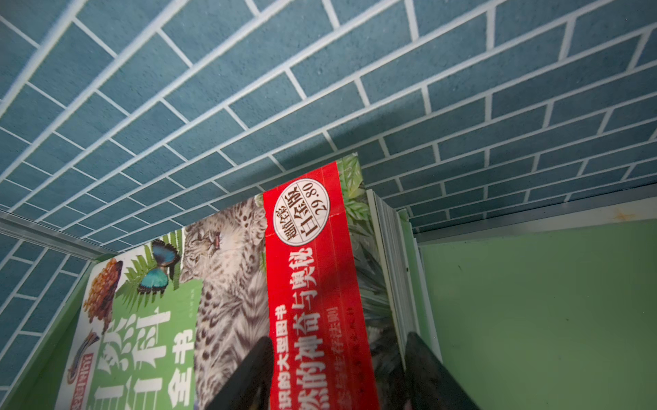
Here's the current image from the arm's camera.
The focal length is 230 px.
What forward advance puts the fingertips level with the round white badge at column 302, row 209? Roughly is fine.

0.05 m.

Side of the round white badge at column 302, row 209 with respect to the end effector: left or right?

Left.

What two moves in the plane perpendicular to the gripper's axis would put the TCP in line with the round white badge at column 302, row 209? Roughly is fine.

Left: 0.02 m / up: 0.03 m.

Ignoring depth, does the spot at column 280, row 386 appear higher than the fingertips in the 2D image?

No.

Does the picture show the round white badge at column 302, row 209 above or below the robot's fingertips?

Above.

